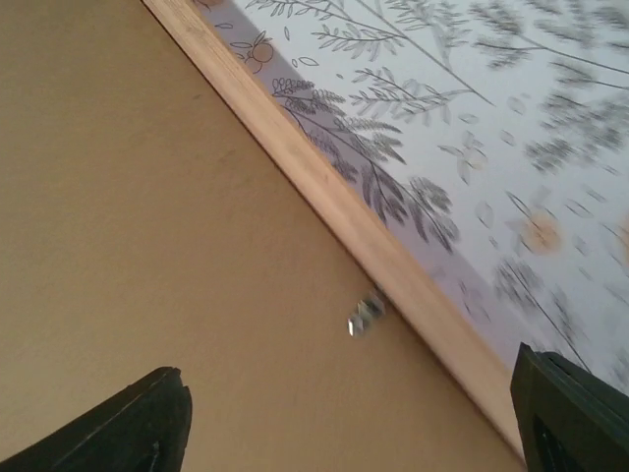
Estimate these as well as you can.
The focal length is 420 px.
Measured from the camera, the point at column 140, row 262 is 17.7 centimetres away.
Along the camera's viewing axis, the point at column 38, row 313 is 17.8 centimetres out.
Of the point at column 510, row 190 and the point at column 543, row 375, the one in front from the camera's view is the point at column 543, row 375.
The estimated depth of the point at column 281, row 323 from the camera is 16.8 centimetres.
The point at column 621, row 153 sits 16.2 centimetres from the camera.
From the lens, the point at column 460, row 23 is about 18.4 centimetres away.
